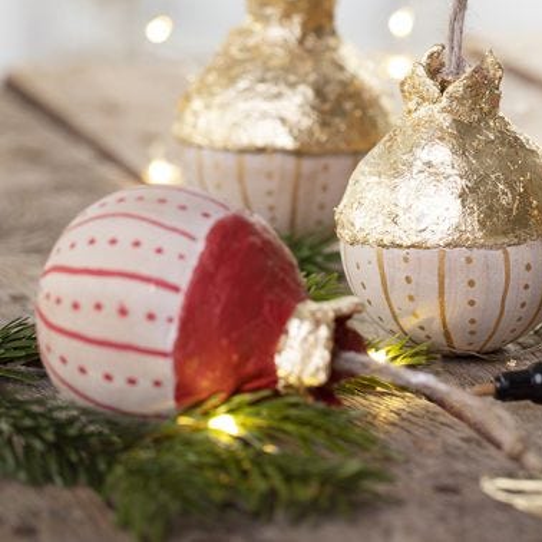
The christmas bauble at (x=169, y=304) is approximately two inches in width.
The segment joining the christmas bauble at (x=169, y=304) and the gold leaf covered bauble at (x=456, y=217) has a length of four inches.
